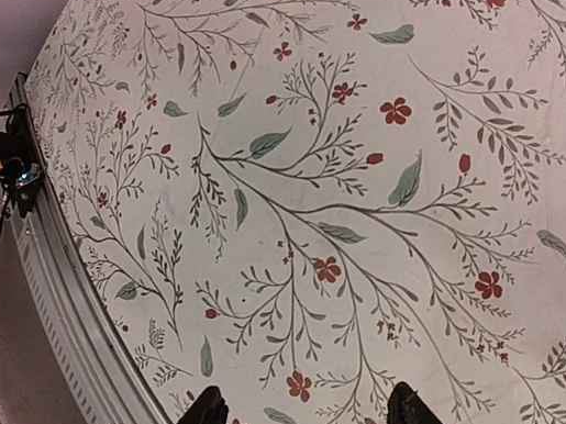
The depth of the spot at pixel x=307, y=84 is 226 millimetres.
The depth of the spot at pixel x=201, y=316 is 250 millimetres.
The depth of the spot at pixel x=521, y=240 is 155 millimetres.
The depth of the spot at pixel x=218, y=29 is 274 millimetres.
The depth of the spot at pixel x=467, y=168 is 173 millimetres.
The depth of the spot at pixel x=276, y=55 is 241 millimetres.
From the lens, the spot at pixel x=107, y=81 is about 353 millimetres away.
